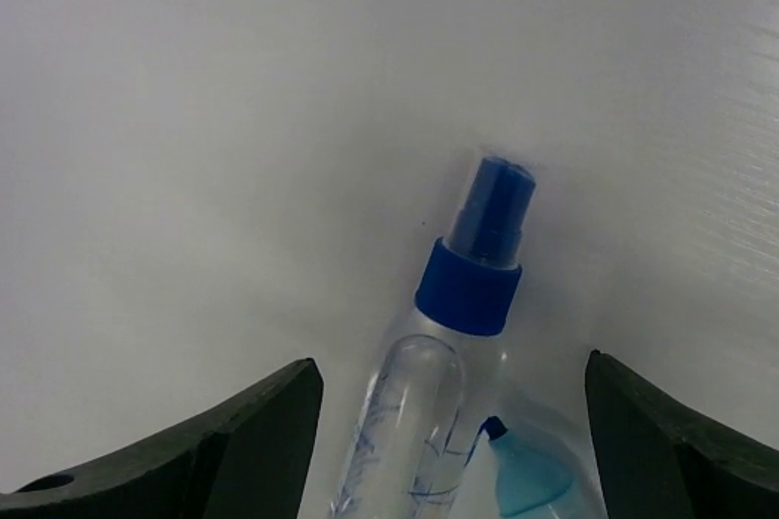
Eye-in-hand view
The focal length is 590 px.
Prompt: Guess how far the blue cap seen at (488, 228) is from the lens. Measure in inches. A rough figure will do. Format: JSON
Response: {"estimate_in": 5}

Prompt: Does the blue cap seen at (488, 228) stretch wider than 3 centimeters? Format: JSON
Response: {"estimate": false}

